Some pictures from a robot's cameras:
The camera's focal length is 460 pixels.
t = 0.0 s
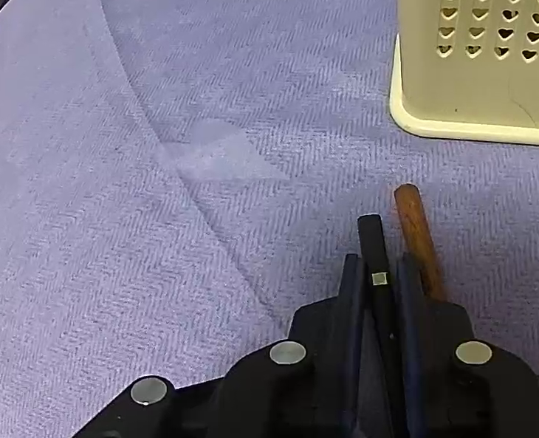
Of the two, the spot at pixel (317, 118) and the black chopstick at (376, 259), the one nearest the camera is the black chopstick at (376, 259).
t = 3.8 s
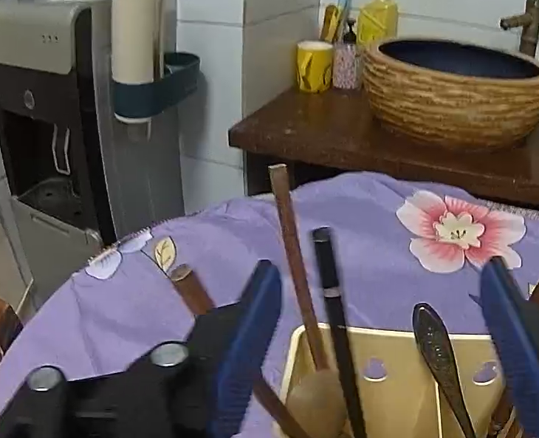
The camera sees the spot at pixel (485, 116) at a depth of twenty-six inches.
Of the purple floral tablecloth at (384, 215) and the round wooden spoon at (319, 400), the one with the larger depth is the purple floral tablecloth.
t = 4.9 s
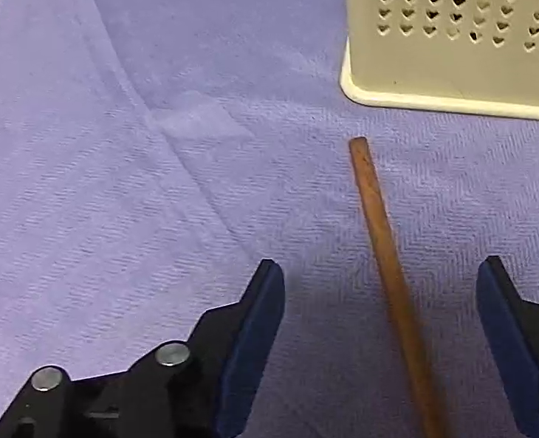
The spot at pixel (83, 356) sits six inches from the camera.
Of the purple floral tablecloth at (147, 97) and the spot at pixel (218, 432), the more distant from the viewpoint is the purple floral tablecloth at (147, 97).
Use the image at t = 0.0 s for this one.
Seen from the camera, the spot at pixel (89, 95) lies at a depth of eight inches.
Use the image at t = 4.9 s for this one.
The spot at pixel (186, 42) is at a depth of nine inches.
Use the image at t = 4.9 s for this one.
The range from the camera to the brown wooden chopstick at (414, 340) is five inches.
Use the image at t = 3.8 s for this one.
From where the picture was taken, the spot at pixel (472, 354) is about eight inches away.
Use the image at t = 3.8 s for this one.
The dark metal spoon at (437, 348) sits eight inches from the camera.
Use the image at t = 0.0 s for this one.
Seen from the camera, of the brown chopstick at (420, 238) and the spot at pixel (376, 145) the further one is the spot at pixel (376, 145).
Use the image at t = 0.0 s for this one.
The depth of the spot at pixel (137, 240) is six inches.
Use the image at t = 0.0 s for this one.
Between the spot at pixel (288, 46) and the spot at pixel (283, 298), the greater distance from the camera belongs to the spot at pixel (288, 46).
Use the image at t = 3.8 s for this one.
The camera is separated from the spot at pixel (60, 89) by twenty-seven inches.
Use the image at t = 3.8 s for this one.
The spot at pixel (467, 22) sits thirty-seven inches from the camera.
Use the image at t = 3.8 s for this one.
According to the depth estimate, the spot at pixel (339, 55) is thirty-nine inches from the camera.
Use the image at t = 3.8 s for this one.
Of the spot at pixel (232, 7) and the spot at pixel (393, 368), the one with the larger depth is the spot at pixel (232, 7).
